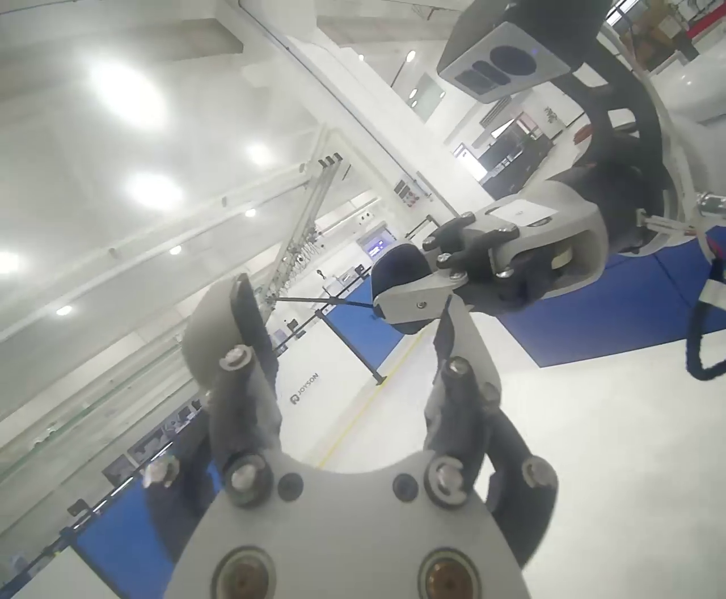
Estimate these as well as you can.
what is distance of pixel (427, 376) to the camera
About 2.63 m from the camera.

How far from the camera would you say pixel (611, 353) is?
About 0.50 m.

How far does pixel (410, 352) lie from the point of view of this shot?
I'd say 3.52 m.

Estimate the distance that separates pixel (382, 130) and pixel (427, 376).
approx 3.86 m

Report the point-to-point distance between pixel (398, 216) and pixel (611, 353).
~4.81 m

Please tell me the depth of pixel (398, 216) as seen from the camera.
Roughly 5.01 m.

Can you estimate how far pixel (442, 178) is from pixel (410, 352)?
About 2.96 m, straight-line.

